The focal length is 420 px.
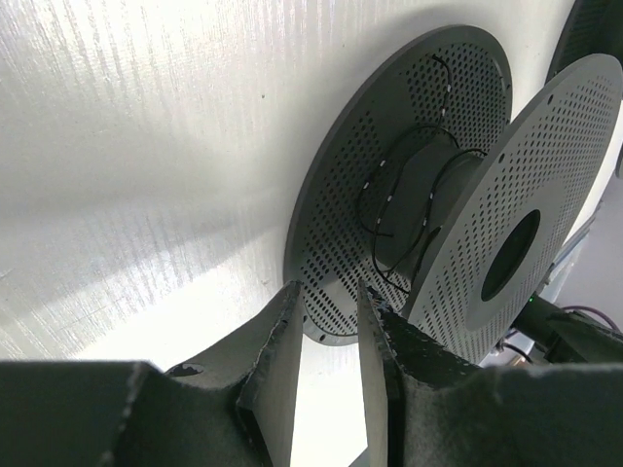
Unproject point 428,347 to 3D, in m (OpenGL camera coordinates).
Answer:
(0.024, -0.024, -0.086)

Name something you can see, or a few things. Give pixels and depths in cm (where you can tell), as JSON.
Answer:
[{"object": "cables", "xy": [380, 223]}, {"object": "spool", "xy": [348, 165], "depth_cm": 19.0}]

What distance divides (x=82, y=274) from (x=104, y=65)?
0.063m

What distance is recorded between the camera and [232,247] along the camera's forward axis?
6.79 inches

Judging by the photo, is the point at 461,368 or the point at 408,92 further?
the point at 408,92

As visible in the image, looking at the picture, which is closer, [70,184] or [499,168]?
[70,184]

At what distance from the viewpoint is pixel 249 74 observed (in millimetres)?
143

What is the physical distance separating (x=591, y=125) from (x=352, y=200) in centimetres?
12.2

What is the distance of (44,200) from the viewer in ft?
0.391

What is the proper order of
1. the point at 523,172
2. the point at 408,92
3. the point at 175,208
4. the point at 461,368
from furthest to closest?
the point at 408,92, the point at 523,172, the point at 175,208, the point at 461,368

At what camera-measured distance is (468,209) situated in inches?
5.80

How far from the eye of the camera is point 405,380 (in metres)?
0.063

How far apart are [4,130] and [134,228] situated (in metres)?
0.045

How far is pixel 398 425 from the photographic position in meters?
0.061

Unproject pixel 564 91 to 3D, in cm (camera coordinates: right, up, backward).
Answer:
(9.6, 5.4, -15.8)

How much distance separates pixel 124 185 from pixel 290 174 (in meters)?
0.066

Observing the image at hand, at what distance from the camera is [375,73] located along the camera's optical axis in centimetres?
18.0

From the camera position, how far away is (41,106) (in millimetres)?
109
